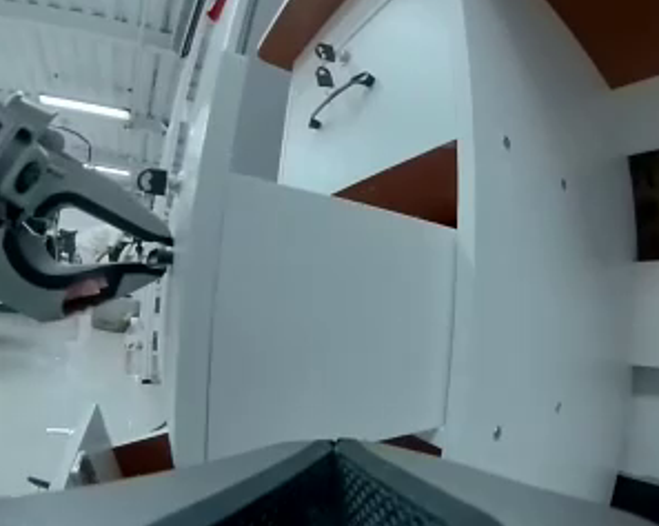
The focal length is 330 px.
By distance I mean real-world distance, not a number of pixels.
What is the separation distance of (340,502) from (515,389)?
0.150 meters

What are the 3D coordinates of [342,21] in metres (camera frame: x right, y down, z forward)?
(0.015, -0.290, 0.354)

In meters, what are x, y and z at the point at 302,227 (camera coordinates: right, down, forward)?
(-0.011, -0.015, 0.139)

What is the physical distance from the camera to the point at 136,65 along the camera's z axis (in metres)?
3.017

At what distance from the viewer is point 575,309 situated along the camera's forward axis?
24.3 centimetres

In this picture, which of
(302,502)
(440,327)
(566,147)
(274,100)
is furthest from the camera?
(274,100)

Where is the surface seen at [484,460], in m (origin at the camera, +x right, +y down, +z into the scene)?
(0.092, 0.117, 0.170)

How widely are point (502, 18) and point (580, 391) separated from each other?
32.9 centimetres

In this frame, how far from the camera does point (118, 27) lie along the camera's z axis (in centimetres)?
249.8

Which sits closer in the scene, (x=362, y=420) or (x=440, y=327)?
(x=362, y=420)

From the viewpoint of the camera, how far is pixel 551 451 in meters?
0.216

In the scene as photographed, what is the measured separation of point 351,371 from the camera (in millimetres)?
147

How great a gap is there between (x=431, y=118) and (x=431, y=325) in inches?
5.48

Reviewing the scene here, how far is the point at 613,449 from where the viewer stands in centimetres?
32.8

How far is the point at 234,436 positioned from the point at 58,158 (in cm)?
18.2

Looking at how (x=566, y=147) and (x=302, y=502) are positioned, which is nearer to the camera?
(x=302, y=502)

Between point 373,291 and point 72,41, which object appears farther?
point 72,41

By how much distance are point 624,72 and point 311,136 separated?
1.588 feet

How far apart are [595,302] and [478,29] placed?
0.266 m

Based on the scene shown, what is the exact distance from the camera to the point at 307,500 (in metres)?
0.084

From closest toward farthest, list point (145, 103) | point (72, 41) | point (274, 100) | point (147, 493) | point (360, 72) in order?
point (147, 493)
point (360, 72)
point (274, 100)
point (72, 41)
point (145, 103)

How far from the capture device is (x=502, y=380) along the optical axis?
18.0 cm

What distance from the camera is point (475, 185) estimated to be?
178 millimetres
